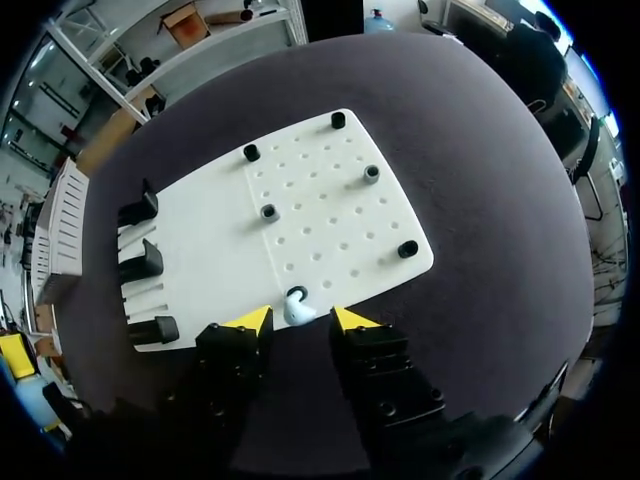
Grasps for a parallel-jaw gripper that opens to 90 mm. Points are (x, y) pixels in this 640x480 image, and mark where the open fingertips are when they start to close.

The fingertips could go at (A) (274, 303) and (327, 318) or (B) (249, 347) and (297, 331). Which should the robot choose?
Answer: A

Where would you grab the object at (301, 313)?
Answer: [[274, 314], [325, 290]]

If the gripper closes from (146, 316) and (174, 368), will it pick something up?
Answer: No

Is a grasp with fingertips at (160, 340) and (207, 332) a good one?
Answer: Yes

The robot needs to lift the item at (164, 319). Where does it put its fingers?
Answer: [[177, 303], [181, 351]]

